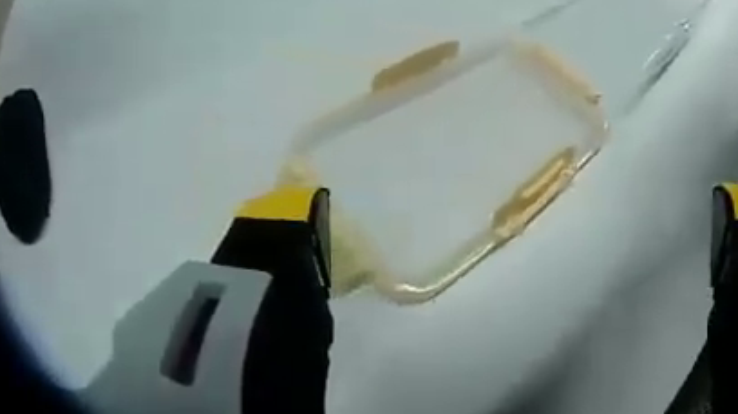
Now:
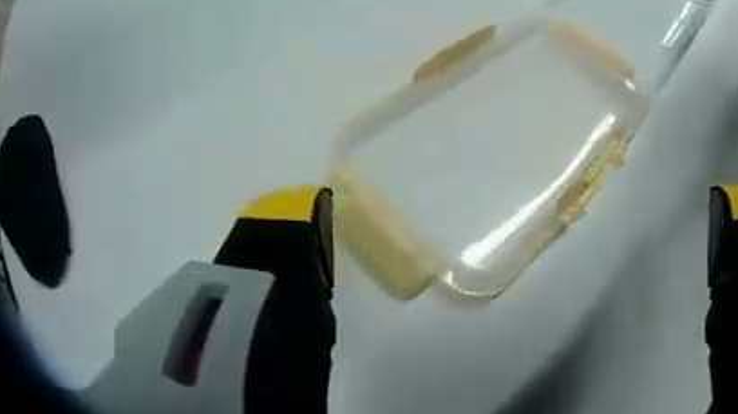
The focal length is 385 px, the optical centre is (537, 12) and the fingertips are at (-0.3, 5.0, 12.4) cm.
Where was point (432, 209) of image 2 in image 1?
[380, 211]
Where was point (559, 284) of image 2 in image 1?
[500, 292]
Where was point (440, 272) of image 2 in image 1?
[378, 269]
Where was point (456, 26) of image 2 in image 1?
[425, 41]
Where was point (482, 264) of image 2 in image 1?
[422, 266]
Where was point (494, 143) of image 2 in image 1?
[446, 154]
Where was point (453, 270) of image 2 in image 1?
[392, 269]
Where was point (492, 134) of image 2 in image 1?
[446, 145]
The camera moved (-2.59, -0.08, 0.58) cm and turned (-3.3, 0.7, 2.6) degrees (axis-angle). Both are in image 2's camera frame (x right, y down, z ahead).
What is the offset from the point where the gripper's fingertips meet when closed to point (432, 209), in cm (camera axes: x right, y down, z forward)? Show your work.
Match in image 1: (380, 211)
Lens distortion: too large to triangulate
Depth ~ 15.7 cm
Right of the camera ~ -4.9 cm
Down from the camera ~ 9.1 cm
Offset = (right, down, depth) - fingertips = (-4.9, 9.1, 15.7) - (-0.3, 5.0, 12.4) = (-4.6, 4.1, 3.3) cm
Would the fingertips close on that exact spot? no
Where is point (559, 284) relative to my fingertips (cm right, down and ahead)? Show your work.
Match in image 1: (500, 292)
Lens distortion: too large to triangulate
Depth ~ 14.2 cm
Right of the camera ~ 1.0 cm
Down from the camera ~ 12.3 cm
Offset = (right, down, depth) - fingertips = (1.0, 12.3, 14.2) - (-0.3, 5.0, 12.4) = (1.3, 7.3, 1.8) cm
Would the fingertips close on that exact spot? no
